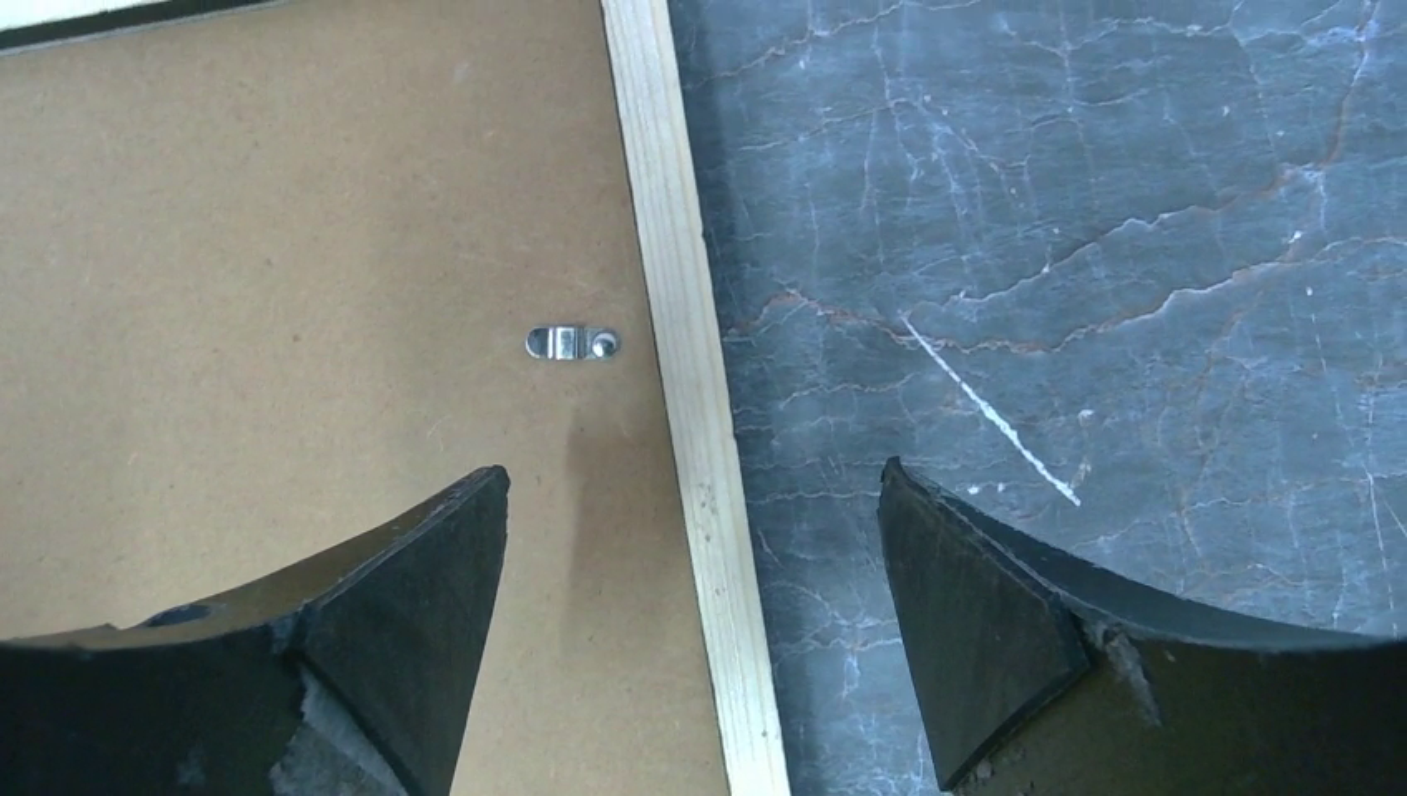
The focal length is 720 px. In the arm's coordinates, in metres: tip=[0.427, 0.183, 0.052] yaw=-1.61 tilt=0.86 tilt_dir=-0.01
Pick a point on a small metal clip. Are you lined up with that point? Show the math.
Small metal clip: at (555, 340)
Spot straight below the gripper: (696, 465)
Offset right in the picture ≈ -0.035 m
Offset up in the picture ≈ 0.031 m
Picture right, in the arm's axes = (cos(yaw), sin(yaw)) = (cos(-1.61), sin(-1.61)) = (-0.039, -0.999)
Picture up, in the arm's axes = (-sin(yaw), cos(yaw)) = (0.999, -0.039)
Move = offset right × picture right + offset up × picture up = -0.035 × (-0.039, -0.999) + 0.031 × (0.999, -0.039) = (0.032, 0.034) m
Goal = tip + move = (0.427, 0.183) + (0.032, 0.034) = (0.459, 0.217) m
Length of the move = √(0.032² + 0.034²) = 0.047 m
Lined up (within 0.02 m)? 0.047 ≥ 0.02, so no
